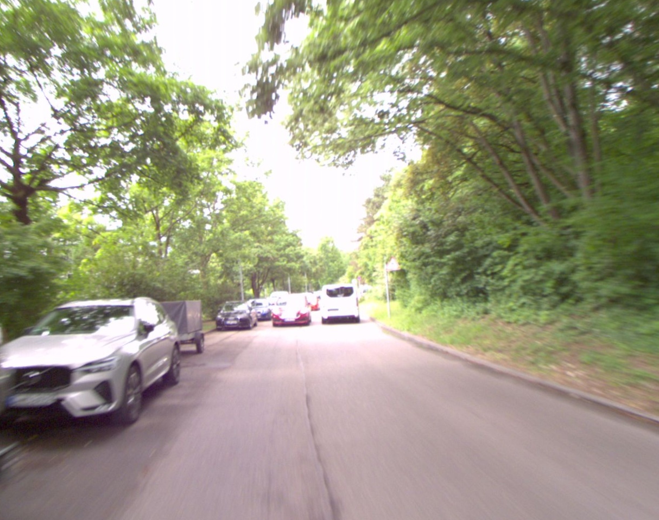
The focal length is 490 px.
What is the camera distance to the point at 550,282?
40.8 feet

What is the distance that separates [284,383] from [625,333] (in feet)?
20.1

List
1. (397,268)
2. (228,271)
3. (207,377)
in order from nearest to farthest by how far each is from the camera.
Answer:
(207,377) → (397,268) → (228,271)

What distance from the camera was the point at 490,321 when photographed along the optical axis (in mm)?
15102

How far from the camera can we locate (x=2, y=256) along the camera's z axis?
781 centimetres

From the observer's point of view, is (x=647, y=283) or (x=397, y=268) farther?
(x=397, y=268)

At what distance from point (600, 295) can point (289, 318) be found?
16.3 m

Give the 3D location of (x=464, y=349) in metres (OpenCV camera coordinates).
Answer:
(3.33, 2.33, 13.11)

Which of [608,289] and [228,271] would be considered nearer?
[608,289]

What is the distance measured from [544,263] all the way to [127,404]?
38.4 feet

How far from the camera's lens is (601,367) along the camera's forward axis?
8477 mm

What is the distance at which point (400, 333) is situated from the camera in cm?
1886

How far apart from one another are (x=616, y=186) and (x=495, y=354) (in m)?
4.36

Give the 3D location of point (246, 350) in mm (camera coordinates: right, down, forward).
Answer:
(-2745, 2881, 15325)

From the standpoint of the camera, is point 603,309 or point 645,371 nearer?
point 645,371

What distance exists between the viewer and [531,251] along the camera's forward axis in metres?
14.5

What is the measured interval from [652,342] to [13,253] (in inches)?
411

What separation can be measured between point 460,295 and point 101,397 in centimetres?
1433

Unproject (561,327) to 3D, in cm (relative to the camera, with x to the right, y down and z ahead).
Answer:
(496, 153, 1163)

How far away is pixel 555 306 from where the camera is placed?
12714 millimetres

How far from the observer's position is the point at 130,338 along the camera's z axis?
7.57 meters

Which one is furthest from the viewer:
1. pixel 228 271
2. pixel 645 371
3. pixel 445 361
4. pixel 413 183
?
pixel 228 271

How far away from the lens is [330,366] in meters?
11.8
